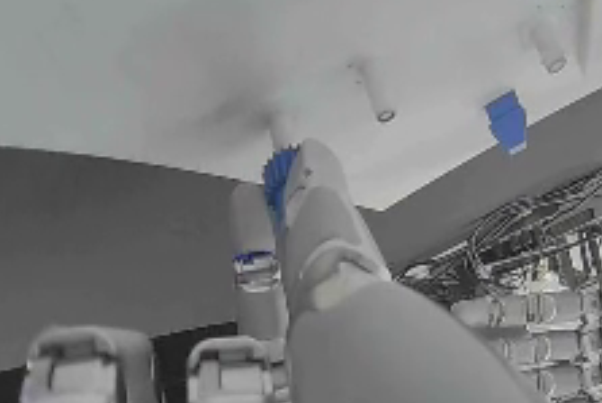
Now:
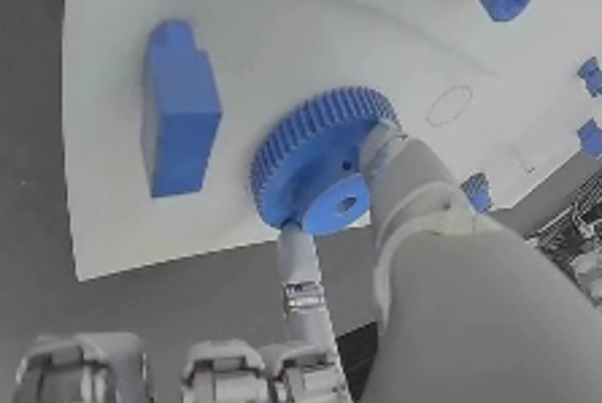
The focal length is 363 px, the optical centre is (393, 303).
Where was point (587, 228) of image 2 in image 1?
[483, 268]
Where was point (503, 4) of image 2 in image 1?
moved
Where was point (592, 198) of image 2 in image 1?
[494, 235]
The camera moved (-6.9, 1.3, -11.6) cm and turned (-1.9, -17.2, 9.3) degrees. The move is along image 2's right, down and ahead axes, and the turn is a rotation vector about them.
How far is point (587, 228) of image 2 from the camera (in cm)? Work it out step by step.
Same point in image 1: (483, 268)
Lens distortion: too large to triangulate
Depth ≈ 74.3 cm
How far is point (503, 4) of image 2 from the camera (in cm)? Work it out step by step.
Same point in image 1: it moved, so can't triangulate
Depth ≈ 7.0 cm
